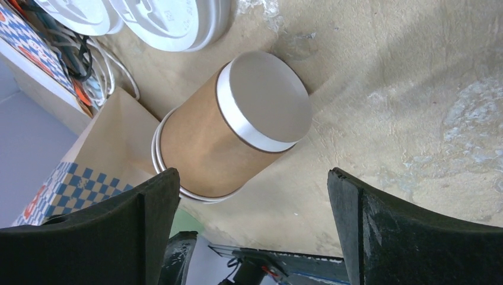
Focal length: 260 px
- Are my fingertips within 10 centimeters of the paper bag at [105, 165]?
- No.
